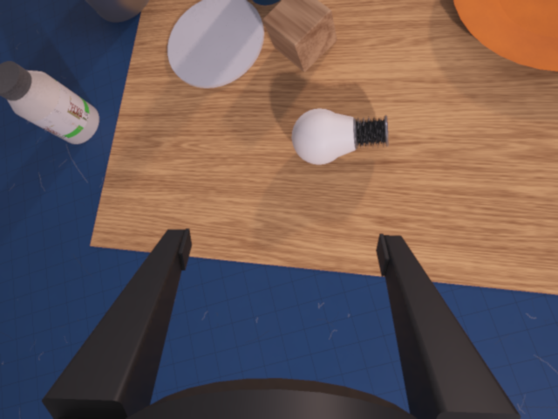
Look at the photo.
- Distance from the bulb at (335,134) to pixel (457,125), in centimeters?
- It comes to 10 cm.
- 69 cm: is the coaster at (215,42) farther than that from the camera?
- no
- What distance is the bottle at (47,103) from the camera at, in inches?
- About 15 in from the camera.
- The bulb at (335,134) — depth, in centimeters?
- Approximately 32 cm.
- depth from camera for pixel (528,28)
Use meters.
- Its depth is about 0.34 m.
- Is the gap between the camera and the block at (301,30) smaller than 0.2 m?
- no
